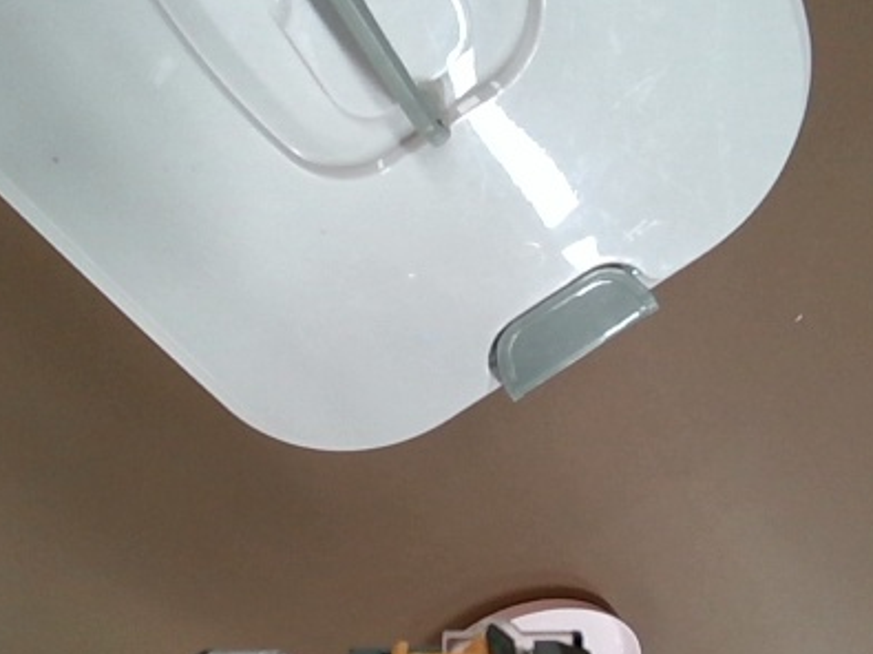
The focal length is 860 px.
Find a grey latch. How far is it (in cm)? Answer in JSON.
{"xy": [580, 319], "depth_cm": 31.1}
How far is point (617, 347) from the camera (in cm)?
52.2
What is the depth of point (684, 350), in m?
0.535
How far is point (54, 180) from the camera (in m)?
0.245
